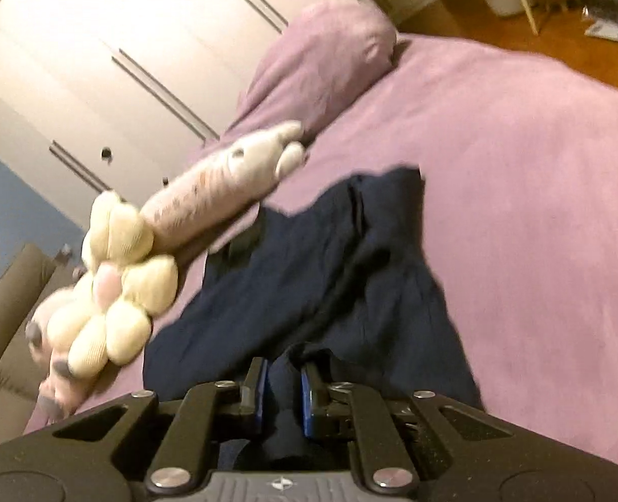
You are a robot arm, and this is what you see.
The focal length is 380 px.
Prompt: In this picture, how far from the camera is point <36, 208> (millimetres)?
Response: approx. 2223 mm

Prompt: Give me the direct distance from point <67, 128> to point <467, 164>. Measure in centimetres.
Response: approx. 255.0 cm

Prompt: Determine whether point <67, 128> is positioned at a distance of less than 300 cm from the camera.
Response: yes

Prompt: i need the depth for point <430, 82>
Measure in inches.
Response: approx. 24.9 in

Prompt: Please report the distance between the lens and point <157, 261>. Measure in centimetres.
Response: approx. 87.9 cm

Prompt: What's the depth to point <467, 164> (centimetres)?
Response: approx. 42.1 cm

